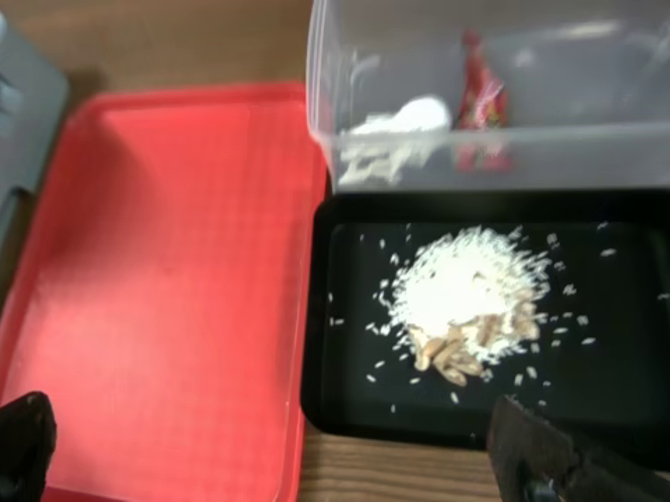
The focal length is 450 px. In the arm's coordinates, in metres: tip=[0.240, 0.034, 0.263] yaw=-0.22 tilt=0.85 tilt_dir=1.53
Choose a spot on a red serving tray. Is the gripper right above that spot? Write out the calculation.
Red serving tray: at (155, 314)
Going straight down, the gripper lands at: (343, 435)
Gap right in the image ≈ -0.164 m
Gap up in the image ≈ 0.103 m
Image right, in the arm's axes = (cos(yaw), sin(yaw)) = (cos(-0.22), sin(-0.22)) = (0.976, -0.218)
Image up, in the arm's axes = (-sin(yaw), cos(yaw)) = (0.218, 0.976)
Move = gap right × image right + gap up × image up = -0.164 × (0.976, -0.218) + 0.103 × (0.218, 0.976) = (-0.138, 0.136) m
New position = tip + move = (0.240, 0.034) + (-0.138, 0.136) = (0.102, 0.170) m
Distance to move = √((-0.138)² + 0.136²) = 0.194 m
Lined up (within 0.02 m)? 0.194 ≥ 0.02, so no
